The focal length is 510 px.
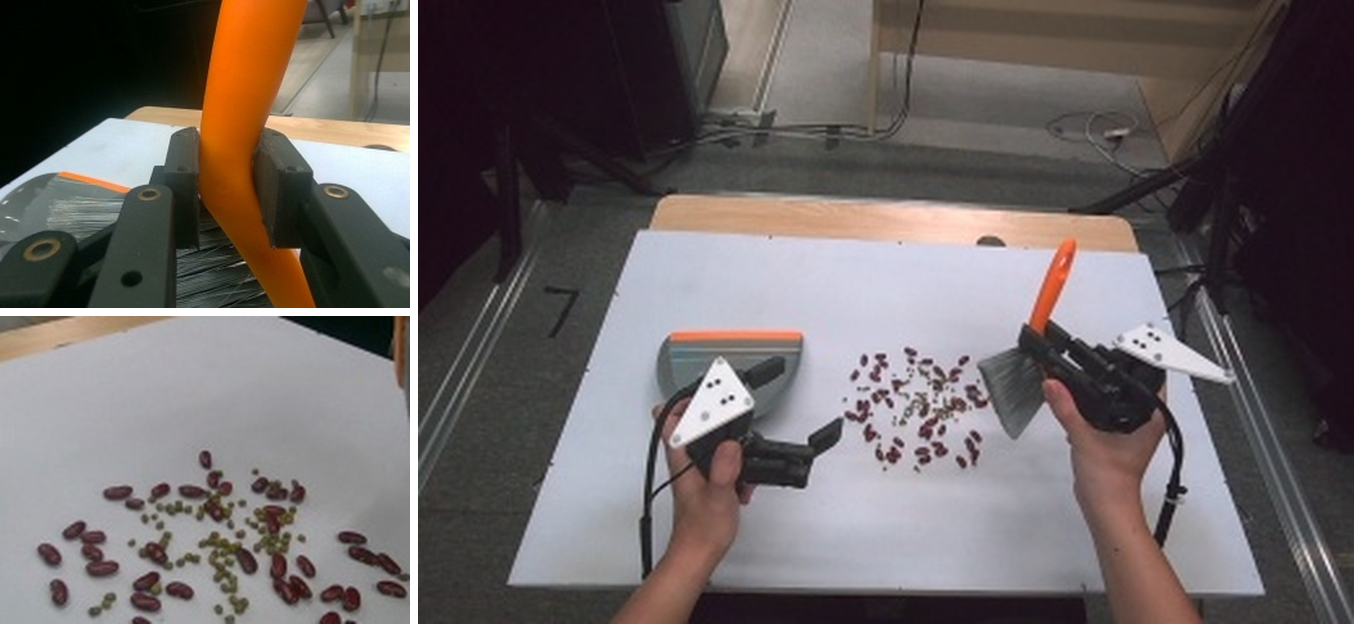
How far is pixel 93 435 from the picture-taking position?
367 millimetres

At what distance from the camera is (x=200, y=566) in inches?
10.99

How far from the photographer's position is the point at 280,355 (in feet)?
1.79

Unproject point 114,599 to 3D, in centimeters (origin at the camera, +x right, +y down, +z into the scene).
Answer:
(-4.4, 6.3, 25.1)

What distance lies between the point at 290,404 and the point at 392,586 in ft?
0.68

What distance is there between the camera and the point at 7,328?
162.2 cm

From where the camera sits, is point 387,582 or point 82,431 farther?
point 82,431

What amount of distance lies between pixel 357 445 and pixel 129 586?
23.1cm

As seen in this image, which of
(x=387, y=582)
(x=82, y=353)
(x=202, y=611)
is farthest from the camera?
(x=82, y=353)

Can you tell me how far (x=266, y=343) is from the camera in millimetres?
568

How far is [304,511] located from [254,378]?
7.50 inches

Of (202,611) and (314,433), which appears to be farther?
(314,433)

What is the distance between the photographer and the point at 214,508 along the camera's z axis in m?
0.31

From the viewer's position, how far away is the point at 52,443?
352 mm

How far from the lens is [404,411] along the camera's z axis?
0.47 metres

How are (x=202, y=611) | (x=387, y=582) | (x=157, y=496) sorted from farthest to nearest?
(x=157, y=496) → (x=387, y=582) → (x=202, y=611)

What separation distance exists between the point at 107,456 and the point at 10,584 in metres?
0.12

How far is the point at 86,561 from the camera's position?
270mm

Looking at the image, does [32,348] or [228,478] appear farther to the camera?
[32,348]

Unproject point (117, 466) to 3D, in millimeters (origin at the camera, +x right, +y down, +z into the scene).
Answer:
(-59, -3, 341)

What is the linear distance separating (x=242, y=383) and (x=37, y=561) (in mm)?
274

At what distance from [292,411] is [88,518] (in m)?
0.22

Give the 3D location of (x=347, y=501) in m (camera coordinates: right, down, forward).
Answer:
(0.093, 0.021, 0.346)
